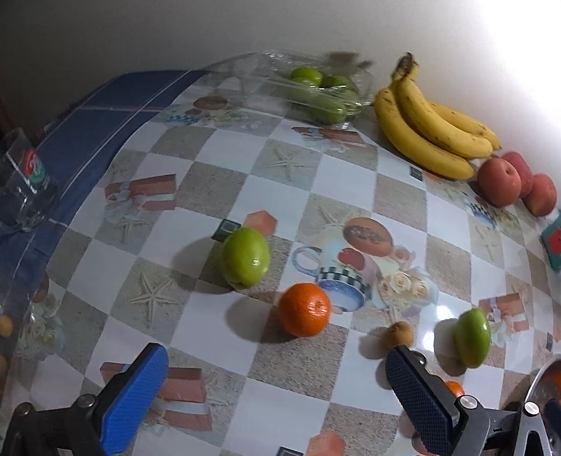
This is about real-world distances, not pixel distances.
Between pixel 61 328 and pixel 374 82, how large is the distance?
0.542m

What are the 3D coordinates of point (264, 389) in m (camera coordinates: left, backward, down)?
(0.011, -0.167, 0.119)

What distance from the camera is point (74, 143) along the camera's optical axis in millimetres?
317

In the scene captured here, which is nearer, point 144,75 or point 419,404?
point 419,404

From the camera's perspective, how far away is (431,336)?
0.196m

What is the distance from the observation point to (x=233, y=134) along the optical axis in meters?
0.311

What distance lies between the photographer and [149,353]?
0.086 meters

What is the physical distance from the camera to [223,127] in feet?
1.046

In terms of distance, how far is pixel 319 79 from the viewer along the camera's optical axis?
14.55 inches

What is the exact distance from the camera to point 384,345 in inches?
7.53

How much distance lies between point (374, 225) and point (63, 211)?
0.362 meters

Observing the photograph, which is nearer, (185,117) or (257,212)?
(257,212)

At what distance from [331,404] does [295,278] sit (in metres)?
0.109

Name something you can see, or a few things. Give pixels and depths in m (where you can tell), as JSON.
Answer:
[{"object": "glass mug", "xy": [14, 186]}, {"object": "small brown fruit", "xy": [400, 334], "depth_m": 0.176}, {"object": "green fruit", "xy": [247, 257], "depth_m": 0.189}]

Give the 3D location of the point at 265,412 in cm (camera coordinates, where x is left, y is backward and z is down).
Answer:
(1.1, -15.7, 13.4)

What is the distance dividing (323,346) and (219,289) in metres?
0.097

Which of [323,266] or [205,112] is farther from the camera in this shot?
[205,112]

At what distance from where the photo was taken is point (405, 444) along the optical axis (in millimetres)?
142
